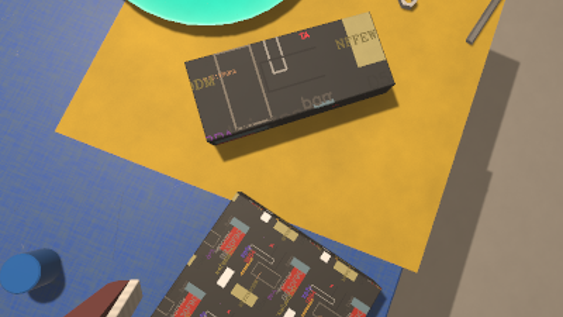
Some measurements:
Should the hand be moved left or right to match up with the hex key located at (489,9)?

right

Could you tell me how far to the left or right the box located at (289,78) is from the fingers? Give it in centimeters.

left 4.8 cm

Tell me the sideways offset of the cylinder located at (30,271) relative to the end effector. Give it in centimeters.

left 23.3 cm

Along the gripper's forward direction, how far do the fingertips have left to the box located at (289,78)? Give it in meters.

~0.273 m

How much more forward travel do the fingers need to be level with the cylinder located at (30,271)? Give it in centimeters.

~18.4 cm

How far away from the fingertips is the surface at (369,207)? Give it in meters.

~0.299 m

